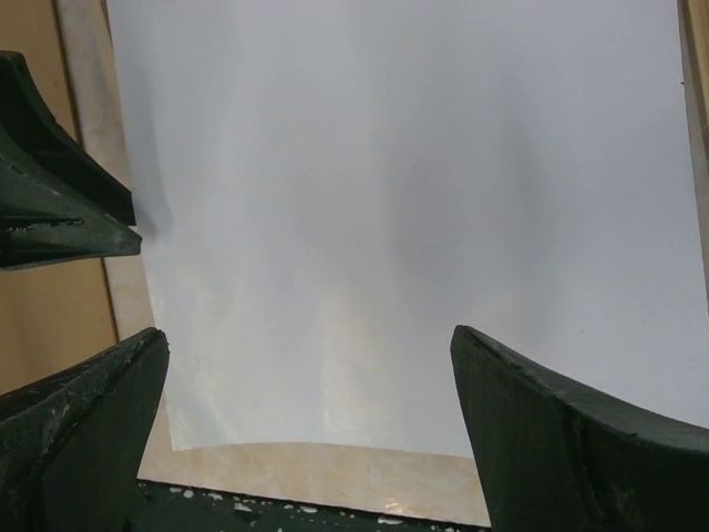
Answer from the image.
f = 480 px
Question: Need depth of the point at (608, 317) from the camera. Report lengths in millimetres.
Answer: 233 mm

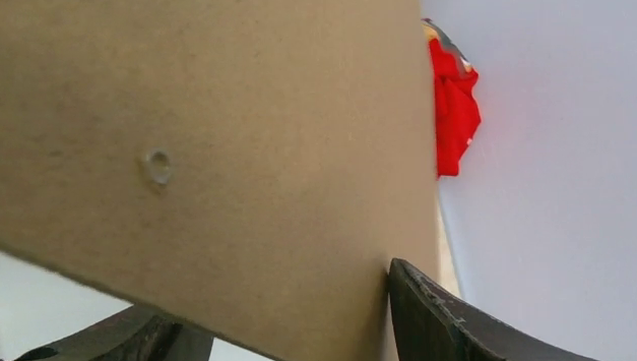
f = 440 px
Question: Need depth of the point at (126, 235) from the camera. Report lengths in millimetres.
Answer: 64 mm

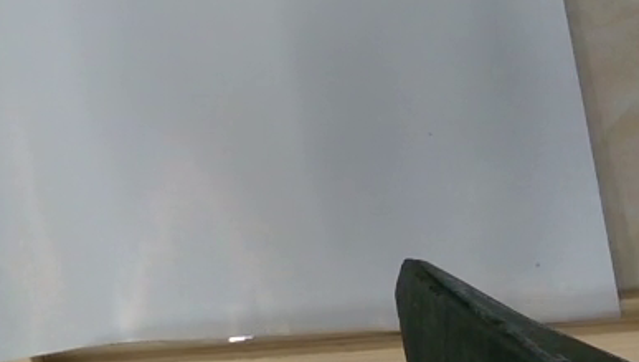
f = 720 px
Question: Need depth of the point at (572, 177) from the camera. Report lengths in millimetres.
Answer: 239 mm

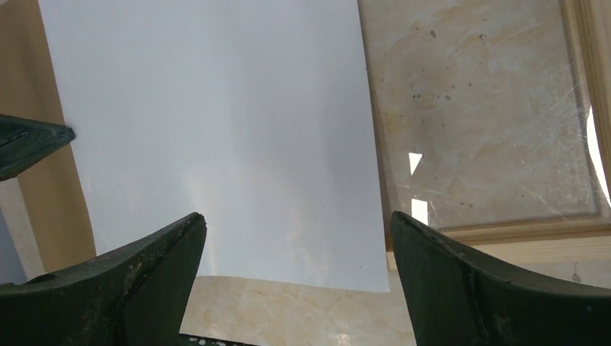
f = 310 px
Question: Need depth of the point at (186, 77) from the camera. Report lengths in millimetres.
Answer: 300 mm

